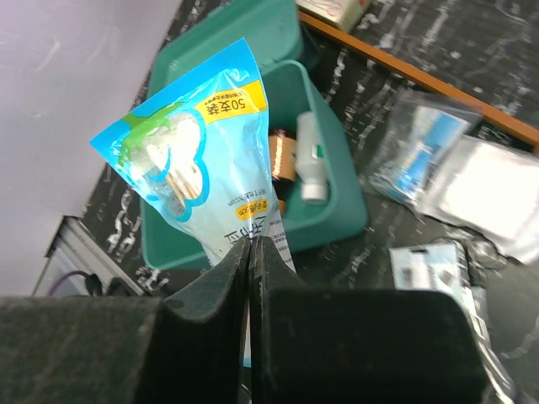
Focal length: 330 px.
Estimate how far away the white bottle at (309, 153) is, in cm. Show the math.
True size ≈ 10.3 cm
Edge pixels: (306, 112), (313, 204)
Apparent size = √((313 - 306)² + (204 - 112)²) = 92 px
Distance from the camera = focal length · true size / apparent size = 330 · 10.3 / 92 = 36.9 cm
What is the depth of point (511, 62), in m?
0.321
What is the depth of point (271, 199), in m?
0.149
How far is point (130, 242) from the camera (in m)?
0.552
